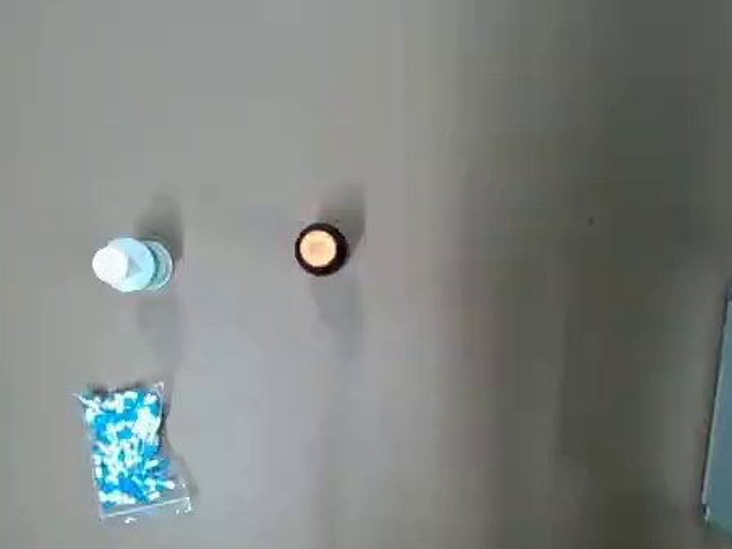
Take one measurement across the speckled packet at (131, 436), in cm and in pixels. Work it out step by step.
True size ≈ 13.0 cm
Opposite edges: (123, 388), (146, 512)
Size in pixels = √((146 - 123)² + (512 - 388)²) = 126 px
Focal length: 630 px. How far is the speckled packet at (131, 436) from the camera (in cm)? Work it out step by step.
Distance from the camera = focal length × true size / size in pixels = 630 × 13.0 / 126 = 65.0 cm
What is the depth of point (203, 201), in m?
0.595
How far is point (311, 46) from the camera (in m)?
0.572
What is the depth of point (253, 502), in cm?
63.8
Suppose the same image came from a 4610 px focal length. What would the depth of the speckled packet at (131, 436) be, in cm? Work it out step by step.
Distance from the camera = focal length × true size / size in pixels = 4610 × 13.0 / 126 = 475.6 cm
